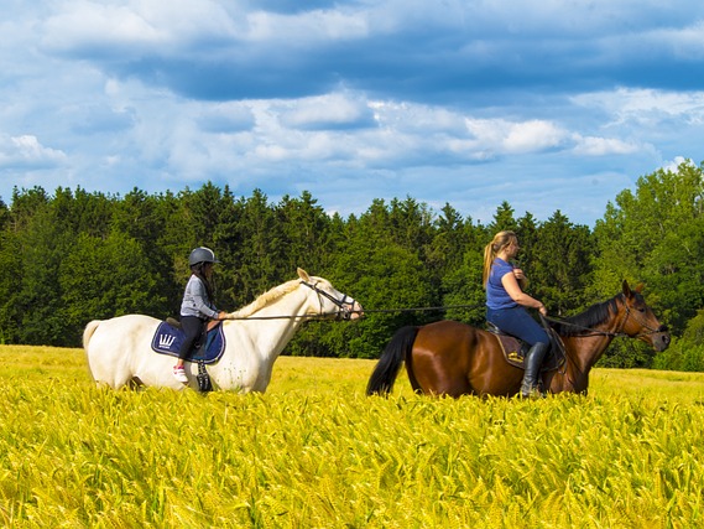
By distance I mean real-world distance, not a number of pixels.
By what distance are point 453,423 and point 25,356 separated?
29834 mm

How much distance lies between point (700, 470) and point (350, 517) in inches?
91.6

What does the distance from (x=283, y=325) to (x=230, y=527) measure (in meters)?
8.50

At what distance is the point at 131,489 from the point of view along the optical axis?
5090 millimetres

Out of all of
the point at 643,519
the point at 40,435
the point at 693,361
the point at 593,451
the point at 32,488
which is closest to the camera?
the point at 643,519

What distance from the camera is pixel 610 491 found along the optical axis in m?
4.98

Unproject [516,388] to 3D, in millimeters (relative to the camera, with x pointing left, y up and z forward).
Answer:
(-2114, -1590, 11537)

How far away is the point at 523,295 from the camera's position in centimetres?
1087

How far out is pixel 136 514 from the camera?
4.50 m

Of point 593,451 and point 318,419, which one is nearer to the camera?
point 593,451

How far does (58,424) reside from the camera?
23.4 ft

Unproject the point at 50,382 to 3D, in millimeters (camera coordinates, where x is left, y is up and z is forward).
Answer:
(3359, -1308, 9956)

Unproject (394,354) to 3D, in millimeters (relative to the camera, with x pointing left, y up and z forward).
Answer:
(-512, -1100, 10917)

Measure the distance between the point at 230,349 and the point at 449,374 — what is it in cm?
311

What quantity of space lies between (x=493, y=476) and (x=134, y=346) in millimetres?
8059

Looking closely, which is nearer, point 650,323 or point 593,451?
point 593,451

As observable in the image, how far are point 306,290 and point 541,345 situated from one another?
3.59 m

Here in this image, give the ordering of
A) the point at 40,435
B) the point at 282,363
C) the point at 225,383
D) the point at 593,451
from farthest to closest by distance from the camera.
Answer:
the point at 282,363 > the point at 225,383 > the point at 40,435 > the point at 593,451

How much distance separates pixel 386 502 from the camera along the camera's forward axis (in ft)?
14.8

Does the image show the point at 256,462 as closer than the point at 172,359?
Yes

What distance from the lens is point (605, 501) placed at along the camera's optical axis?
4676 mm

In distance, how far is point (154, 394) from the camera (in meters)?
9.04

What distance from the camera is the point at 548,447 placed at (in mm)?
5817
